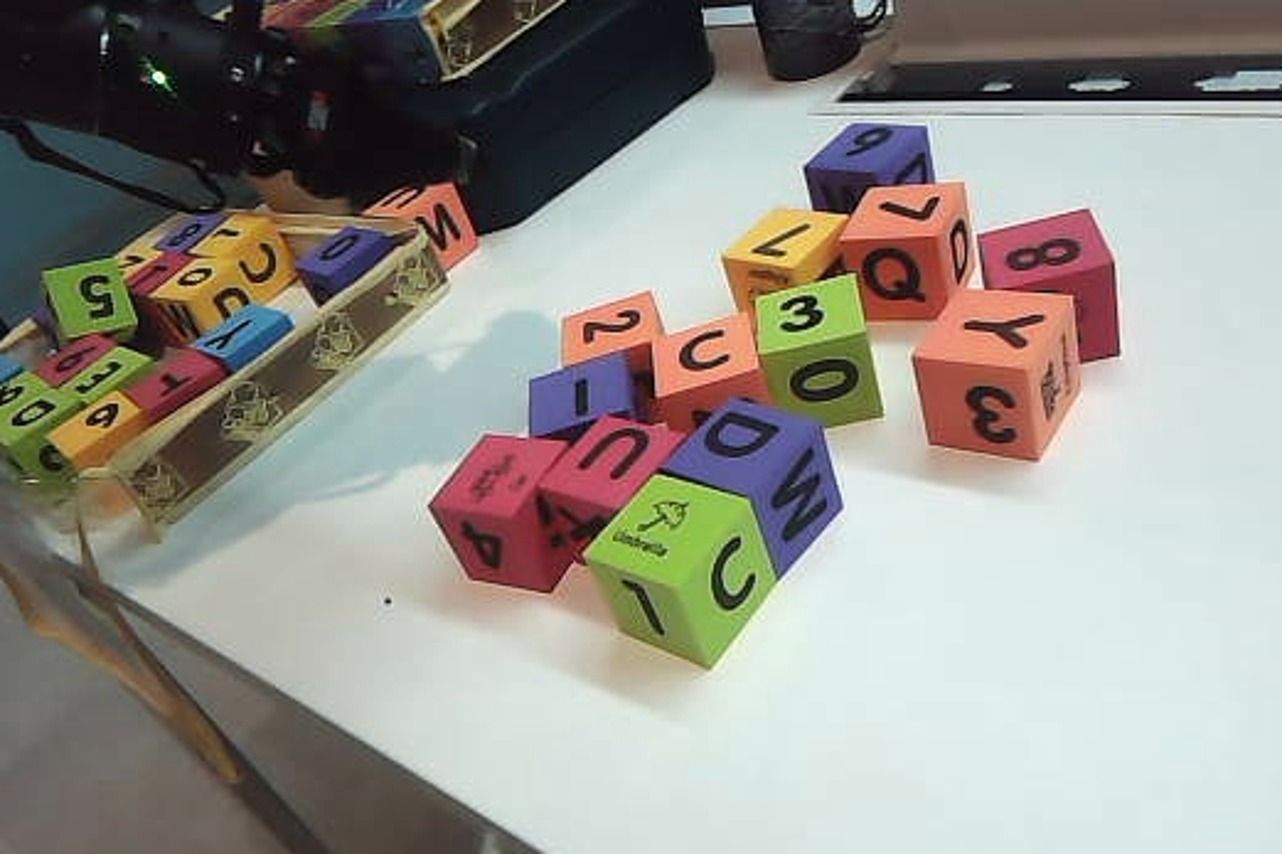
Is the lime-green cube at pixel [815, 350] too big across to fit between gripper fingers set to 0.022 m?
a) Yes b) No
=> a
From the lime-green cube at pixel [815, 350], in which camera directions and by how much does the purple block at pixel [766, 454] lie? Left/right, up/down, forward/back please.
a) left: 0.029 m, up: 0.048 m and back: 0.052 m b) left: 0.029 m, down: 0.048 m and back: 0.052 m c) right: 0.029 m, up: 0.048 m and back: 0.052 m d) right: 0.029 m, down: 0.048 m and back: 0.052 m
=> b
